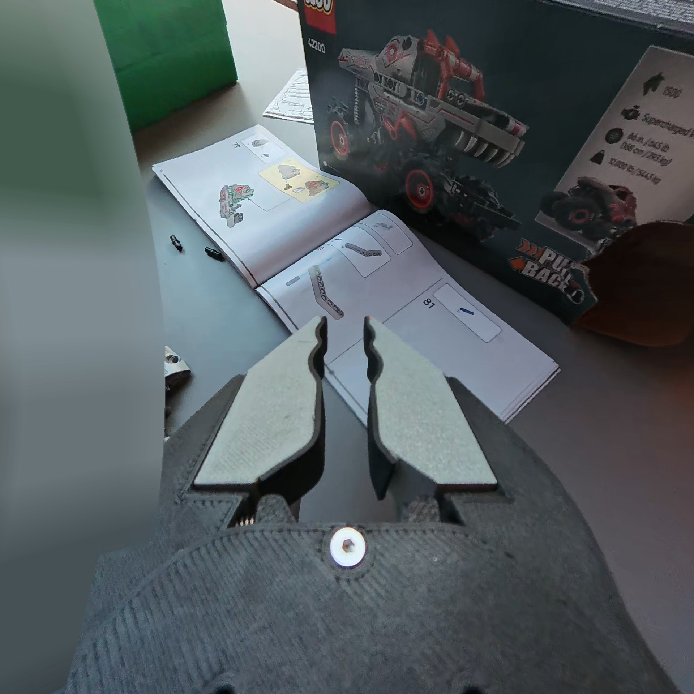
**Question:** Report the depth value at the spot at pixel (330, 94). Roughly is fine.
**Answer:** roughly 22 cm

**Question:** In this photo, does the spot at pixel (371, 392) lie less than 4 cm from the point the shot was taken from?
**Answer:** no

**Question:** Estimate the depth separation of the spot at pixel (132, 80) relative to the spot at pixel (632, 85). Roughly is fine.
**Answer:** roughly 19 cm

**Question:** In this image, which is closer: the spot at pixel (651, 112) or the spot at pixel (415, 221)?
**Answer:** the spot at pixel (651, 112)

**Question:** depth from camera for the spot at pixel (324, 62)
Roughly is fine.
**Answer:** roughly 21 cm

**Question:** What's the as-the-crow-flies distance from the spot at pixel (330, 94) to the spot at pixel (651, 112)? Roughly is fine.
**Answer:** roughly 20 cm

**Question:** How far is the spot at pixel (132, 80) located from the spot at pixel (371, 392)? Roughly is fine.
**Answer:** roughly 43 cm

